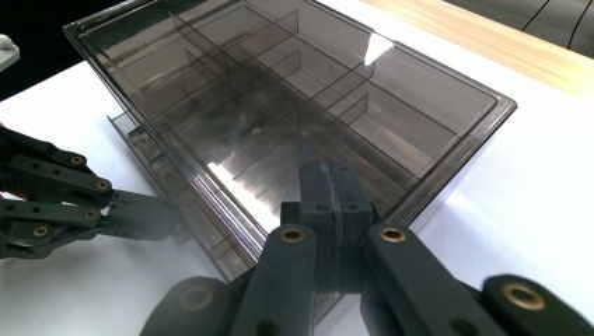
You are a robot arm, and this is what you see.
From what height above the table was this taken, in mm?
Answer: Around 205 mm.
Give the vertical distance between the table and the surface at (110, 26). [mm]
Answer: Around 99 mm.
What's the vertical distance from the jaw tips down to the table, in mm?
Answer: Around 107 mm.
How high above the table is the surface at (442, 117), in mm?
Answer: Around 74 mm.
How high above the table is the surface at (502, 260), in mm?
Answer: Around 0 mm.
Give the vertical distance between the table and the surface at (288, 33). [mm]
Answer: Around 70 mm.
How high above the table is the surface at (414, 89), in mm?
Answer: Around 79 mm.
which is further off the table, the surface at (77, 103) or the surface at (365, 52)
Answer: The surface at (365, 52).
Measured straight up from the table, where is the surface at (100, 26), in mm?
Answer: Around 101 mm.
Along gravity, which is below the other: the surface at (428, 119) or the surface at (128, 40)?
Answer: The surface at (428, 119).
